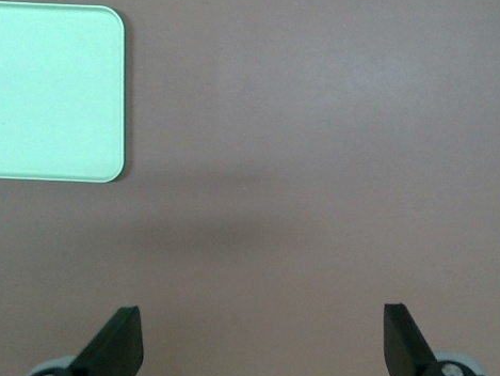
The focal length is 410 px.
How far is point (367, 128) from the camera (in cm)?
63.8
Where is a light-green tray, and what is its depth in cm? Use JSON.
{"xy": [35, 71], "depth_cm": 62.8}
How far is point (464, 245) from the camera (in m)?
0.657
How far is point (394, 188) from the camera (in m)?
0.648
